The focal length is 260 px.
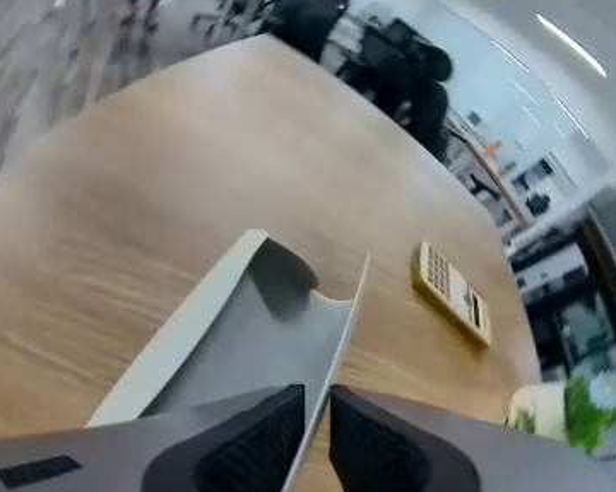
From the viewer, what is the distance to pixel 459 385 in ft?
0.74

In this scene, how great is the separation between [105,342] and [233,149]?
0.18m

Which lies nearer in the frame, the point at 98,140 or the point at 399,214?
the point at 98,140

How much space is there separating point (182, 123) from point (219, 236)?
12.2 cm

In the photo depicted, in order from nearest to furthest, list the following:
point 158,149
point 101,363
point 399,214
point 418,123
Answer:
point 101,363 → point 158,149 → point 399,214 → point 418,123

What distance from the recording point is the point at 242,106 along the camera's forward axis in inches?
10.80

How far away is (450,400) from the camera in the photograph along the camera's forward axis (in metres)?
0.21

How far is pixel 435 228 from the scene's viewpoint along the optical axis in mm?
385

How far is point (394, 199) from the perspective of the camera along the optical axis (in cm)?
35.2

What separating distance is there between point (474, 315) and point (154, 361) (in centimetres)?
34.0

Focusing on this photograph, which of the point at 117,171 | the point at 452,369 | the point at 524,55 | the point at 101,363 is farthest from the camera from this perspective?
the point at 524,55

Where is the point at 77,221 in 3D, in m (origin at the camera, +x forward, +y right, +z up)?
(0.124, -0.135, 0.016)

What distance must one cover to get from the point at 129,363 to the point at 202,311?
0.157 feet

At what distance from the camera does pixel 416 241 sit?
12.78 inches

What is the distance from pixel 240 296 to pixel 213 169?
108 millimetres

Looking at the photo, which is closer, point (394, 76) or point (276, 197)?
point (276, 197)

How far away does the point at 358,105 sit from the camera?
1.707ft

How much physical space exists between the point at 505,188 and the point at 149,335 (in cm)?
207.0

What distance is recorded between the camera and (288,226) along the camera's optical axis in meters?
0.21

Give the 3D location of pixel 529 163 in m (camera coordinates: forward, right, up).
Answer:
(3.585, 3.834, 1.506)

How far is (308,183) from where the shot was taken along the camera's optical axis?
26.0 centimetres

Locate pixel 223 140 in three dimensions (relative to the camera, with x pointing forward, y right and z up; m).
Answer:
(0.226, -0.078, 0.097)

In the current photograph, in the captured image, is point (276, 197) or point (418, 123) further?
point (418, 123)
